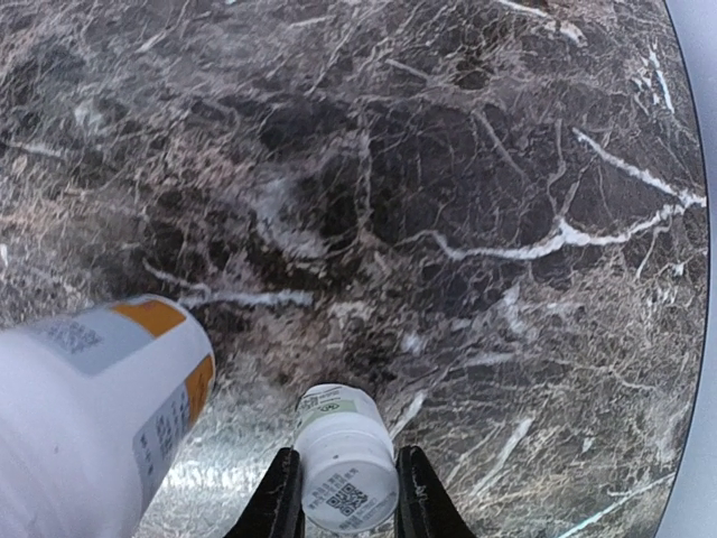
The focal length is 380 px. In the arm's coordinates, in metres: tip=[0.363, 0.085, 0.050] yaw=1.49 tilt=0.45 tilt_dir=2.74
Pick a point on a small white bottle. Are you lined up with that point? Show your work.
Small white bottle: at (346, 460)
Where the gripper would land: (349, 464)
Error right in the image ≈ -0.002 m
Error up in the image ≈ 0.009 m
Image right, in the arm's axes = (cos(yaw), sin(yaw)) = (cos(1.49), sin(1.49)) = (0.081, 0.997)
Image up, in the arm's axes = (-sin(yaw), cos(yaw)) = (-0.997, 0.081)
Move = error right × image right + error up × image up = -0.002 × (0.081, 0.997) + 0.009 × (-0.997, 0.081) = (-0.009, -0.001) m
Goal = tip + move = (0.363, 0.085) + (-0.009, -0.001) = (0.354, 0.084) m
Distance to move = √((-0.009)² + (-0.001)²) = 0.009 m
Lined up (within 0.02 m)? 0.009 < 0.02, so yes
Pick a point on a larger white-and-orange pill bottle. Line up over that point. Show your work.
Larger white-and-orange pill bottle: at (90, 405)
Where the gripper would land: (349, 464)
Error right in the image ≈ -0.048 m
Error up in the image ≈ 0.031 m
Image right, in the arm's axes = (cos(yaw), sin(yaw)) = (cos(1.49), sin(1.49)) = (0.081, 0.997)
Image up, in the arm's axes = (-sin(yaw), cos(yaw)) = (-0.997, 0.081)
Move = error right × image right + error up × image up = -0.048 × (0.081, 0.997) + 0.031 × (-0.997, 0.081) = (-0.035, -0.045) m
Goal = tip + move = (0.363, 0.085) + (-0.035, -0.045) = (0.328, 0.040) m
Distance to move = √((-0.035)² + (-0.045)²) = 0.057 m
Lined up already (within 0.02 m)? 0.057 ≥ 0.02, so no
